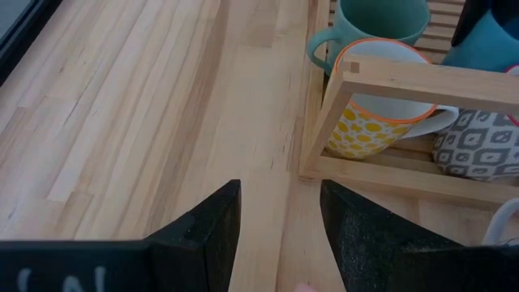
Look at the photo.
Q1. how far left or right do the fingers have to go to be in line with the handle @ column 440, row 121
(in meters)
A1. 0.146 meters to the right to line up with the handle @ column 440, row 121.

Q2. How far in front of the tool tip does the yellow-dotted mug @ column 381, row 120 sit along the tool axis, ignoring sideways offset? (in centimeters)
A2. 9.3 centimeters forward.

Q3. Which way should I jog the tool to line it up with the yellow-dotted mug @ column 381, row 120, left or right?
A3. Hmm, right.

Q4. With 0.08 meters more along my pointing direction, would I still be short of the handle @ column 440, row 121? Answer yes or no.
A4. Yes.

